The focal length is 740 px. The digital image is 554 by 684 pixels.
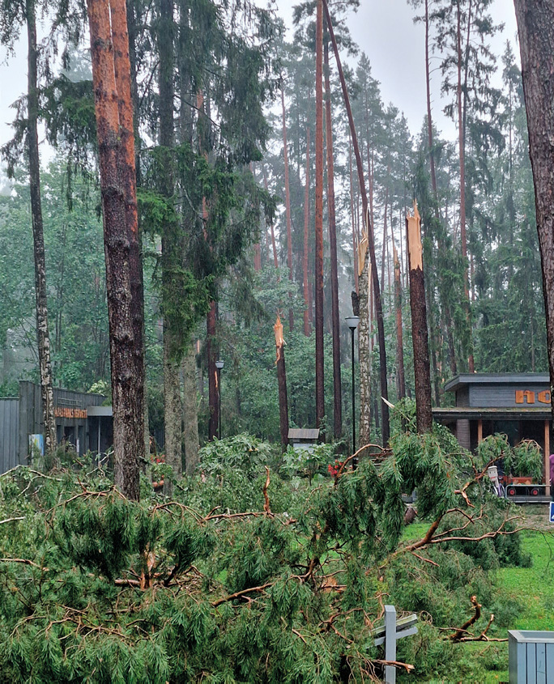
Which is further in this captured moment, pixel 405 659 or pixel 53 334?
pixel 53 334

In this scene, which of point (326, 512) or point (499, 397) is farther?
point (499, 397)

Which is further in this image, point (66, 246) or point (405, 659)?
point (66, 246)

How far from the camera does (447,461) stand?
19.5 feet

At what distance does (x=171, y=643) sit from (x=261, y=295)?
3612 centimetres

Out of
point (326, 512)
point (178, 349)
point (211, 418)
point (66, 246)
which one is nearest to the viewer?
point (326, 512)

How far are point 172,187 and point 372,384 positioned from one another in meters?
32.6

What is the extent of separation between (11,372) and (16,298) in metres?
12.7

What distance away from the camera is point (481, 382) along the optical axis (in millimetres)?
24078

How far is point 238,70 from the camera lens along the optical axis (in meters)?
17.6

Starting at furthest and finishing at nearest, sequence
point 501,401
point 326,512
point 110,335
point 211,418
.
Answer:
point 211,418, point 501,401, point 110,335, point 326,512

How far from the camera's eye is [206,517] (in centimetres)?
639

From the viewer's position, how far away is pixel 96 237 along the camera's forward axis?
3556cm

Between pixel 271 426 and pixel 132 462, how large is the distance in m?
29.4

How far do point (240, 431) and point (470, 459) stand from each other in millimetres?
27603

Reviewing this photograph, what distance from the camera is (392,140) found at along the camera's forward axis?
161ft

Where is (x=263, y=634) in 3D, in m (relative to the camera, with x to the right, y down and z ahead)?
(-0.10, 2.16, 5.45)

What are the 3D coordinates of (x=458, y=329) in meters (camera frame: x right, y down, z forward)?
(7.83, -0.53, 31.88)

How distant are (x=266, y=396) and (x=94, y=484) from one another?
105 ft

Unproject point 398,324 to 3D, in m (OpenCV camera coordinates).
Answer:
(7.42, -1.09, 45.16)

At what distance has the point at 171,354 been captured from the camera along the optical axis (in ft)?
53.4

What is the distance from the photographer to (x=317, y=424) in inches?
1067

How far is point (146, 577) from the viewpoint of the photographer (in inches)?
242
